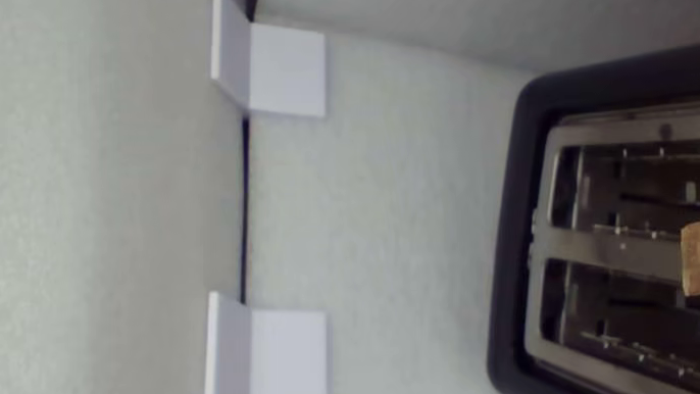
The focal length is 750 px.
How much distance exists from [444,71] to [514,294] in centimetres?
22.7

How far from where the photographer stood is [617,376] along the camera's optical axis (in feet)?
1.36

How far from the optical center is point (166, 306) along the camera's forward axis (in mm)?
453

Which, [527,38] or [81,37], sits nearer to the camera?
[81,37]

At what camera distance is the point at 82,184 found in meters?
0.41

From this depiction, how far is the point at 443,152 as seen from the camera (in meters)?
0.63

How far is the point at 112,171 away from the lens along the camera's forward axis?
436 millimetres

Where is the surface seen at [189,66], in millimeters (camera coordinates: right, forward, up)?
(-105, 523, 85)

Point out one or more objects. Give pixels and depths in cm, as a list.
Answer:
- toaster [530, 339]: 49.8 cm

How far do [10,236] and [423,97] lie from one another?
363mm

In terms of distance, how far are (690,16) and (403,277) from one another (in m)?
0.31

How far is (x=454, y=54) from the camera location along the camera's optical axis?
0.67 metres

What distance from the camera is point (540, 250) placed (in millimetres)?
494

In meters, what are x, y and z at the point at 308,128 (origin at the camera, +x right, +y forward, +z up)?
(-0.032, 0.603, 0.054)

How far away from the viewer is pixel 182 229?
0.48 meters

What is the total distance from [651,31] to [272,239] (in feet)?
1.16

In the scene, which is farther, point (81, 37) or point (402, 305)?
point (402, 305)
